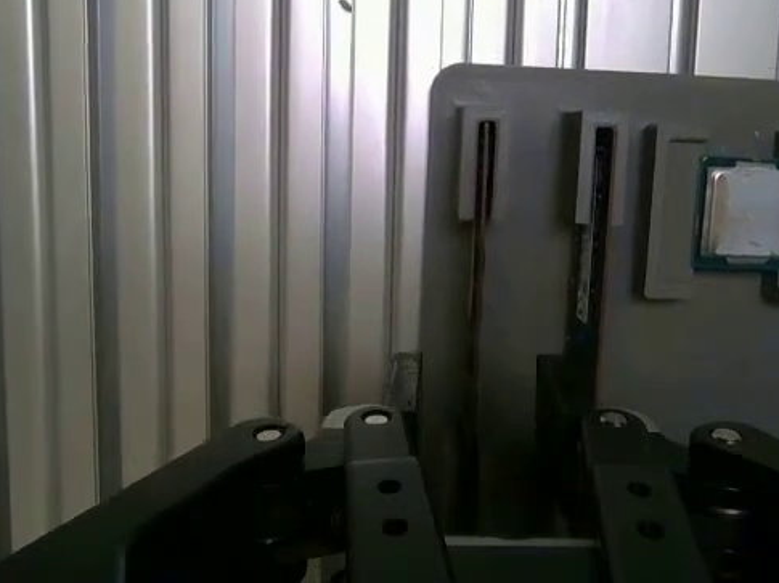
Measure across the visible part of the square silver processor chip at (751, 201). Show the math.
Real span ~ 3.2 cm
Opposite edges: (747, 260), (755, 163)
Span in pixels = sqrt((755 - 747)**2 + (260 - 163)**2) = 97 px
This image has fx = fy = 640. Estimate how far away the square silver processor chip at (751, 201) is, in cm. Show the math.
Depth = focal length * real span / span in pixels = 640 * 3.2 / 97 = 21.1 cm
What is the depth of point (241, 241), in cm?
22.0
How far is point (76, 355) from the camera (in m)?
0.221
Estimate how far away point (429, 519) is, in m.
0.082
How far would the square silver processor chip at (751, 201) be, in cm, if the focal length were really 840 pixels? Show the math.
Depth = focal length * real span / span in pixels = 840 * 3.2 / 97 = 27.7 cm
